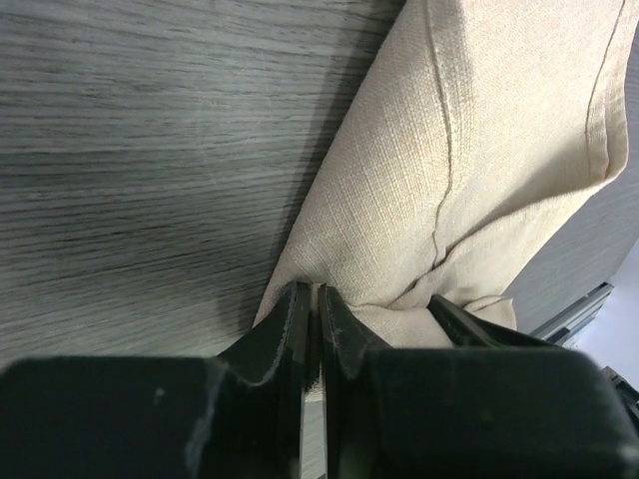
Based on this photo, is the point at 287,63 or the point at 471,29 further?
the point at 471,29

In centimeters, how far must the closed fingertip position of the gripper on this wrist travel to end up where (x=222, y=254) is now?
4.0

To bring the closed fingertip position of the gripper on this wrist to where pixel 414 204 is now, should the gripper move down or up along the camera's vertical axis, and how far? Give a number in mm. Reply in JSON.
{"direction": "up", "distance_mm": 32}

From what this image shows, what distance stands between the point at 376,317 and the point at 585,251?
1.272 feet

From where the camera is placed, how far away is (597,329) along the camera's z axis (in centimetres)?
72.0

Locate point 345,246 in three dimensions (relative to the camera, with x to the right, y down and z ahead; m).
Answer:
(0.009, 0.002, 0.139)

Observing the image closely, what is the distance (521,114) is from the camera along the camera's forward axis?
0.19 meters

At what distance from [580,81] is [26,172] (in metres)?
0.26

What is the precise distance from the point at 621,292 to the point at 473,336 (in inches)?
26.56

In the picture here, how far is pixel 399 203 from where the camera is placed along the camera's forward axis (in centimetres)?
13.7

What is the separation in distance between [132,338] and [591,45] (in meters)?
0.26

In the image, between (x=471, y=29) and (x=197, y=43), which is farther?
(x=471, y=29)

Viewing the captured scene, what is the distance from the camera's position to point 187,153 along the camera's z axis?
0.332ft

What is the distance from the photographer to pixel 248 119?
0.351 feet

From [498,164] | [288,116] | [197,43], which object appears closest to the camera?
[197,43]

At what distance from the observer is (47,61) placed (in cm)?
7.5

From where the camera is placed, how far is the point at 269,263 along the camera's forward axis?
0.455ft

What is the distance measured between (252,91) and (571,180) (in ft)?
0.78

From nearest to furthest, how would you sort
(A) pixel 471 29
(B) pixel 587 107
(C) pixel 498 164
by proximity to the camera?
(A) pixel 471 29 → (C) pixel 498 164 → (B) pixel 587 107

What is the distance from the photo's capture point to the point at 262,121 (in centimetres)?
11.0

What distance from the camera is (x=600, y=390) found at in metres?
0.03

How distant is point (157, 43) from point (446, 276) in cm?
18.1

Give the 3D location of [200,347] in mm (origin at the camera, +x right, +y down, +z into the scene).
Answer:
(-42, 37, 138)

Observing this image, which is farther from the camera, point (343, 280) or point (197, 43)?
point (343, 280)

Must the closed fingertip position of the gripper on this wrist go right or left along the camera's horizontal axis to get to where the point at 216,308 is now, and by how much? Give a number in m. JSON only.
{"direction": "left", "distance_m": 0.032}

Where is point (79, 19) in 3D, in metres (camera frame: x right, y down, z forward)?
(-0.047, -0.043, 0.075)

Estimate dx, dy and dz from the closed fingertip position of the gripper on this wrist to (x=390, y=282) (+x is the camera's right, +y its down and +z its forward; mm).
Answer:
(34, 0, 21)
